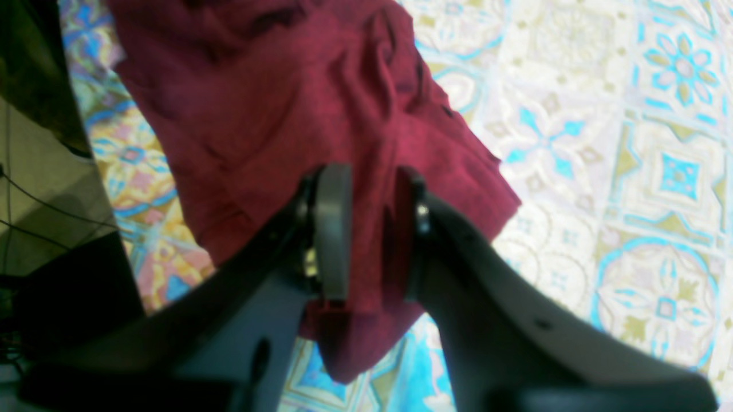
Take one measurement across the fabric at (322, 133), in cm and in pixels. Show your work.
Actual span ≈ 18.4 cm
Endpoints: (185, 218), (428, 68)
Apparent span = √((428 - 185)² + (218 - 68)²) = 286 px
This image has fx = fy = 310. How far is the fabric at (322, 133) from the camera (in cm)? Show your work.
Depth = focal length × actual span / apparent span = 310 × 18.4 / 286 = 19.9 cm
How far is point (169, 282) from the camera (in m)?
0.201
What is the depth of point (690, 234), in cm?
19.8
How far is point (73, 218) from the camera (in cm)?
98.6
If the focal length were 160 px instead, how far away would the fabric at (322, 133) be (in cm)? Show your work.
Depth = focal length × actual span / apparent span = 160 × 18.4 / 286 = 10.3 cm
